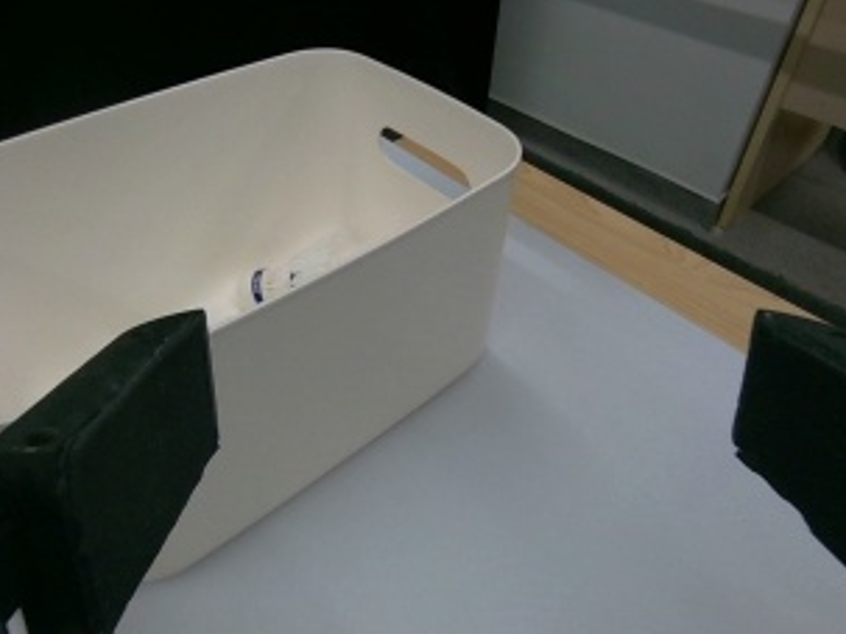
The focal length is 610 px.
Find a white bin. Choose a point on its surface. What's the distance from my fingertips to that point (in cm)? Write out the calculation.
Where the fingertips would meet: at (468, 333), depth ≈ 11.2 cm
White bin: at (99, 224), depth ≈ 34.2 cm
Ahead = object depth - fingertip depth = 34.2 - 11.2 = 23.0 cm
Right of the fingertips ≈ -19.1 cm
Down from the fingertips ≈ -4.8 cm
Straight-line distance = √(ahead² + right² + down²) = √(23.0² + (-19.1)² + (-4.8)²) = 30.3 cm
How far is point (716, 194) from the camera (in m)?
1.433
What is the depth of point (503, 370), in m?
0.380
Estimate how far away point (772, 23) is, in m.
1.167
